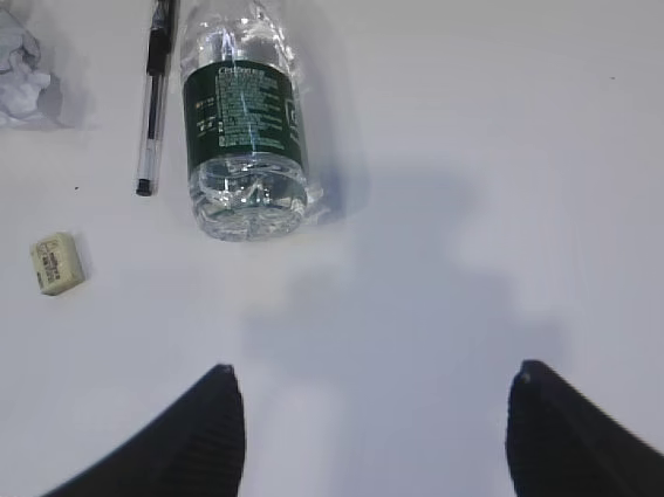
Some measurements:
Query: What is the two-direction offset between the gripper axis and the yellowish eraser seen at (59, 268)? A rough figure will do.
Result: left by 18cm, down by 7cm
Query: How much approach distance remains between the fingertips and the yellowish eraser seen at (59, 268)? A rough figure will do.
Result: about 21cm
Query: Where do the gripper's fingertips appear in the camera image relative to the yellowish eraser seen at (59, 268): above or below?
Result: below
